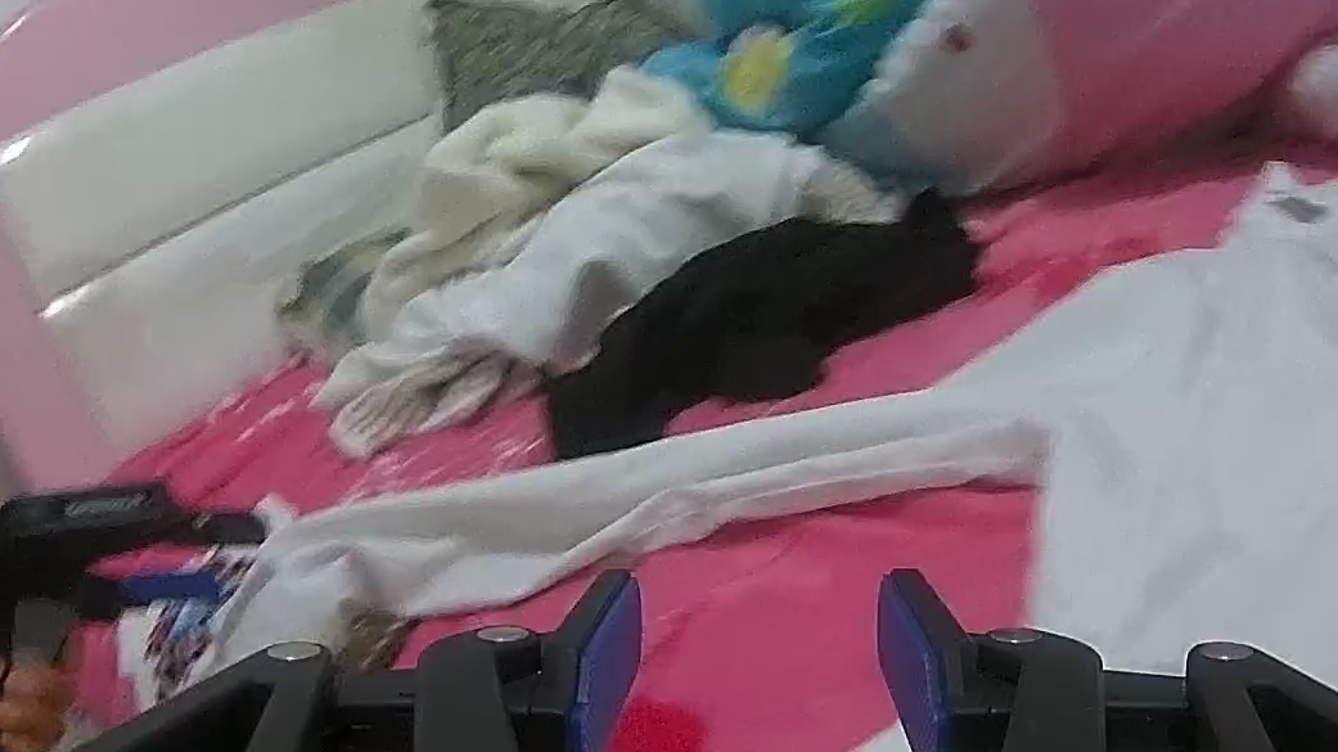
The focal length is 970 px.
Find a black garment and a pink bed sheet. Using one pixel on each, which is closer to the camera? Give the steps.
Black garment: pixel (744, 320), depth ≈ 57.0 cm
Pink bed sheet: pixel (758, 685), depth ≈ 31.3 cm
Compare the depths: 31.3 < 57.0
Closer: pink bed sheet
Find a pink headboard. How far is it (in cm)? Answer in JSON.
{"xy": [109, 30], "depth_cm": 87.7}
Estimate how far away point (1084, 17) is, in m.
0.605
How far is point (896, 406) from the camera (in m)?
0.422
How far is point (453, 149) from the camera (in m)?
0.723
